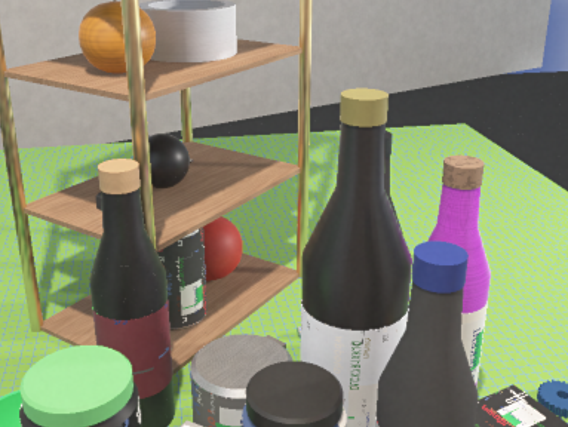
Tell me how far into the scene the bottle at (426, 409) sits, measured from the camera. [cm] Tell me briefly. In this image, the depth of the bottle at (426, 409) is roughly 40.5cm.
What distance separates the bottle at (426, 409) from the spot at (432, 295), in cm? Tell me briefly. From the bottle at (426, 409) to the spot at (432, 295) it is 6.8cm.
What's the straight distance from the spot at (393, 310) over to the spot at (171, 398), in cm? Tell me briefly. From the spot at (393, 310) to the spot at (171, 398) it is 23.2cm.
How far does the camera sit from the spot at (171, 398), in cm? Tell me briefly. The range from the camera to the spot at (171, 398) is 60.1cm.
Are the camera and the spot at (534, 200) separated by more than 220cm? No.
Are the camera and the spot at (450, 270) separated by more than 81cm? No.
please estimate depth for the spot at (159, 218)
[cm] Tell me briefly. In this image, the depth of the spot at (159, 218) is roughly 65.7cm.
